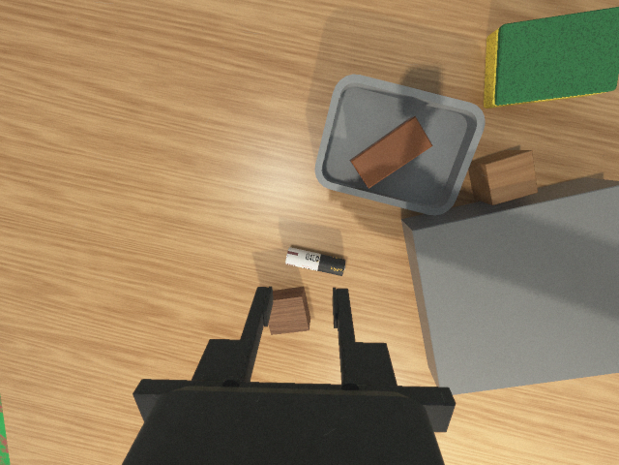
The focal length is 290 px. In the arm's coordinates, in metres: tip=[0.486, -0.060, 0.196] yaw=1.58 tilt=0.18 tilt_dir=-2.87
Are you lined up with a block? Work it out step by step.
Block: at (391, 152)
Spot straight below the gripper: (321, 208)
Gap right in the picture ≈ 0.071 m
Gap up in the picture ≈ 0.064 m
Picture right, in the arm's axes = (cos(yaw), sin(yaw)) = (cos(1.58), sin(1.58)) = (-0.009, 1.000)
Picture up, in the arm's axes = (-sin(yaw), cos(yaw)) = (-1.000, -0.009)
Move = gap right · picture right + gap up · picture up = 0.071 · (-0.009, 1.000) + 0.064 · (-1.000, -0.009) = (-0.065, 0.070) m
Goal = tip + move = (0.486, -0.060) + (-0.065, 0.070) = (0.421, 0.010) m
Distance to move = √((-0.065)² + 0.070²) = 0.096 m
Lined up (within 0.02 m)? 0.096 ≥ 0.02, so no
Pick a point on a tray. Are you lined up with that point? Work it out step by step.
Tray: at (379, 116)
Spot straight below the gripper: (321, 208)
Gap right in the picture ≈ 0.061 m
Gap up in the picture ≈ 0.100 m
Picture right, in the arm's axes = (cos(yaw), sin(yaw)) = (cos(1.58), sin(1.58)) = (-0.009, 1.000)
Picture up, in the arm's axes = (-sin(yaw), cos(yaw)) = (-1.000, -0.009)
Move = gap right · picture right + gap up · picture up = 0.061 · (-0.009, 1.000) + 0.100 · (-1.000, -0.009) = (-0.101, 0.060) m
Goal = tip + move = (0.486, -0.060) + (-0.101, 0.060) = (0.385, 0.000) m
Distance to move = √((-0.101)² + 0.060²) = 0.117 m
Lined up (within 0.02 m)? 0.117 ≥ 0.02, so no
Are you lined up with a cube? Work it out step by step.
Cube: at (503, 176)
Spot straight below the gripper: (321, 208)
Gap right in the picture ≈ 0.176 m
Gap up in the picture ≈ 0.042 m
Picture right, in the arm's axes = (cos(yaw), sin(yaw)) = (cos(1.58), sin(1.58)) = (-0.009, 1.000)
Picture up, in the arm's axes = (-sin(yaw), cos(yaw)) = (-1.000, -0.009)
Move = gap right · picture right + gap up · picture up = 0.176 · (-0.009, 1.000) + 0.042 · (-1.000, -0.009) = (-0.044, 0.176) m
Goal = tip + move = (0.486, -0.060) + (-0.044, 0.176) = (0.442, 0.116) m
Distance to move = √((-0.044)² + 0.176²) = 0.181 m
Lined up (within 0.02 m)? 0.181 ≥ 0.02, so no
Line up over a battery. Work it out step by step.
Battery: at (315, 262)
Spot straight below the gripper: (321, 208)
Gap right in the picture ≈ -0.005 m
Gap up in the picture ≈ -0.060 m
Picture right, in the arm's axes = (cos(yaw), sin(yaw)) = (cos(1.58), sin(1.58)) = (-0.009, 1.000)
Picture up, in the arm's axes = (-sin(yaw), cos(yaw)) = (-1.000, -0.009)
Move = gap right · picture right + gap up · picture up = -0.005 · (-0.009, 1.000) + (-0.060) · (-1.000, -0.009) = (0.060, -0.004) m
Goal = tip + move = (0.486, -0.060) + (0.060, -0.004) = (0.546, -0.064) m
Distance to move = √(0.060² + (-0.004)²) = 0.060 m
Lined up before the move (within 0.02 m)? 0.060 ≥ 0.02, so no
